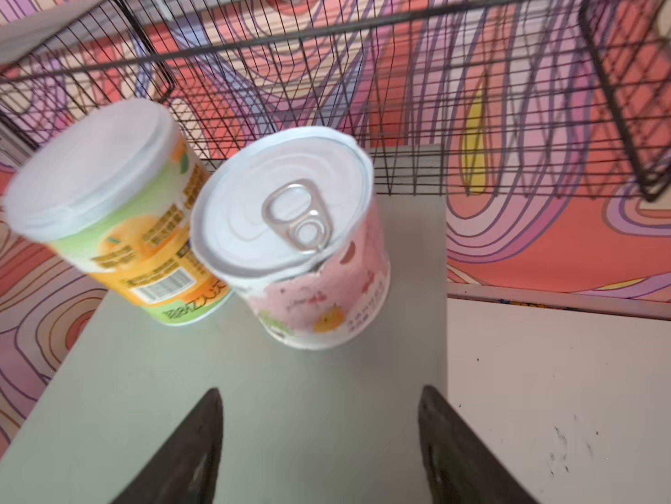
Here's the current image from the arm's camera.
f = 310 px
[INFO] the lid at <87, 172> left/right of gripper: left
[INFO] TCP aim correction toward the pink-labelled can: left: 0.008 m, up: 0.036 m
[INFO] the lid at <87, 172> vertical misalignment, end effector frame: up: 0.051 m
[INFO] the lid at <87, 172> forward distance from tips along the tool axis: 0.057 m
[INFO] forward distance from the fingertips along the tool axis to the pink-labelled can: 0.034 m
